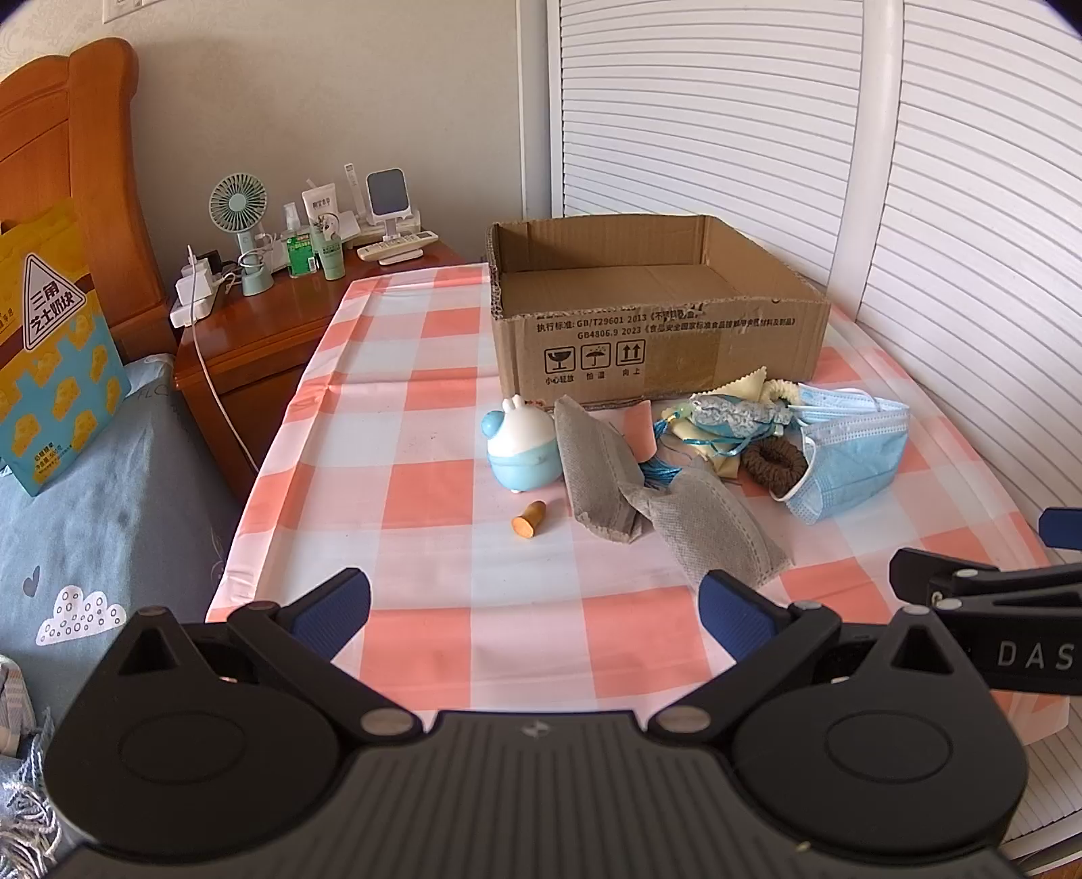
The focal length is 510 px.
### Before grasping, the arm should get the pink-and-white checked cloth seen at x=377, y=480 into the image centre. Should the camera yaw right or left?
left

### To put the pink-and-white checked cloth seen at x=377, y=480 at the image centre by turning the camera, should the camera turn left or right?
left

